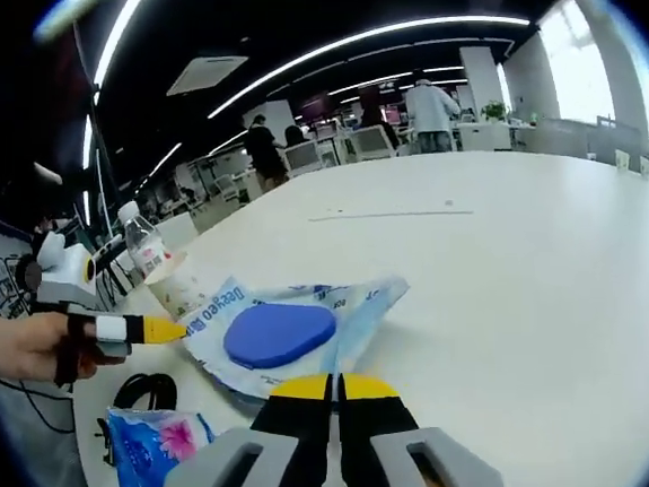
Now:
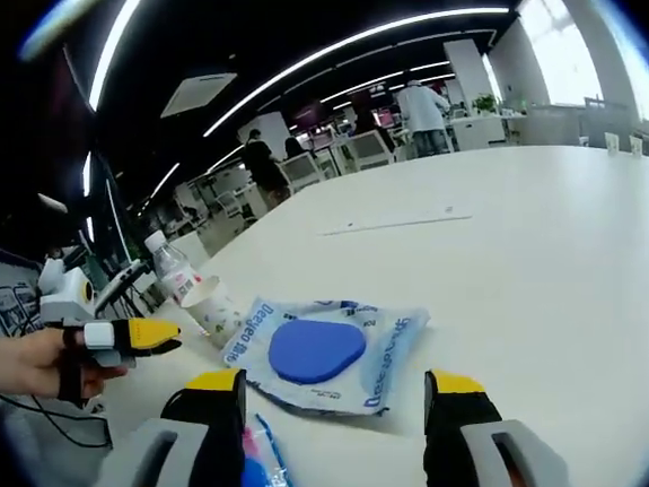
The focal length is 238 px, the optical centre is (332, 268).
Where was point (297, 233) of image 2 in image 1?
[284, 217]
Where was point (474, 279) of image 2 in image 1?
[468, 277]
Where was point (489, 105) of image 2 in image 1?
[498, 113]
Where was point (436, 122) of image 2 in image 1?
[442, 124]
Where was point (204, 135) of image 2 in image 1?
[209, 116]
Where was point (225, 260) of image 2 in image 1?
[206, 240]
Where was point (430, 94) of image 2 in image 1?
[439, 95]
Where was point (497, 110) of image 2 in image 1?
[506, 118]
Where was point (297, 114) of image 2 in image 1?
[304, 104]
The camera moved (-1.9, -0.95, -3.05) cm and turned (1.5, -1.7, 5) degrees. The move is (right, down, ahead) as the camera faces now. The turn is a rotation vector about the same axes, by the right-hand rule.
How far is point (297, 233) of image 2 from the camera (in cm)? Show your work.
Match in image 1: (284, 217)
Lens distortion: small
Corrected for the turn = (284, 217) rotated by (-1.5, 1.7, -5) degrees = (288, 228)
Disparity in x = 288 - 297 = -9 px, too small to triangulate
Depth ≈ 57.1 cm
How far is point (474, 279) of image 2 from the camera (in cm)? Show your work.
Match in image 1: (468, 277)
Lens distortion: too large to triangulate
Depth ≈ 22.4 cm
